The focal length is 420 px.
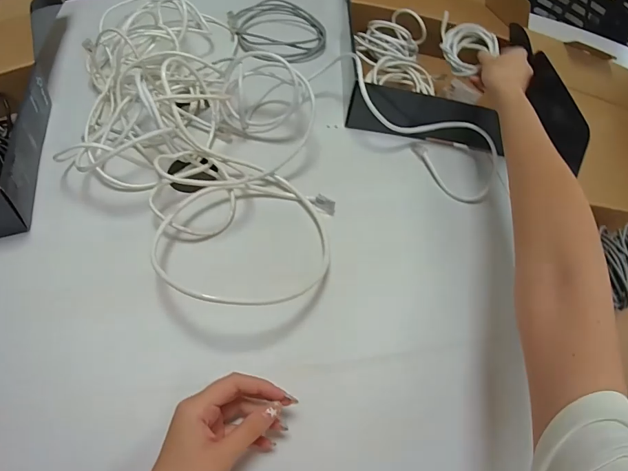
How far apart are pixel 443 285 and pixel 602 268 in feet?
0.621

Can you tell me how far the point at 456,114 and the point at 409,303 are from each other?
0.296 metres

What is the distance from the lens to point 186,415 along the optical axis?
0.272m

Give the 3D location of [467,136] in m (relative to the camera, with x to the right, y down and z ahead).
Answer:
(0.219, -0.140, 0.561)

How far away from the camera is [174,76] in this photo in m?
0.535

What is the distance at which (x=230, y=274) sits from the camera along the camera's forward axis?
395mm

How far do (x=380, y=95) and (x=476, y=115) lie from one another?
142mm

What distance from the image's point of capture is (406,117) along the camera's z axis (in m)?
0.546

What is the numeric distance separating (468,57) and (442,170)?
0.177m

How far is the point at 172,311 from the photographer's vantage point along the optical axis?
36.7 centimetres

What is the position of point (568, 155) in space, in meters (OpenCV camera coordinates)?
(0.393, -0.126, 0.557)

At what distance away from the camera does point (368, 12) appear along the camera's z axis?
60.5cm

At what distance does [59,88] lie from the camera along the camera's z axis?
0.539 metres

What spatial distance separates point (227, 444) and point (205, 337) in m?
0.115

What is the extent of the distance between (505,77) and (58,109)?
0.591m

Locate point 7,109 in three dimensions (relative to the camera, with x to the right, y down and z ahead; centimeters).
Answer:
(-39.8, -17.4, 43.2)

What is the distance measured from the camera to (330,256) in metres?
0.423

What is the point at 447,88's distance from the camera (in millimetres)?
578
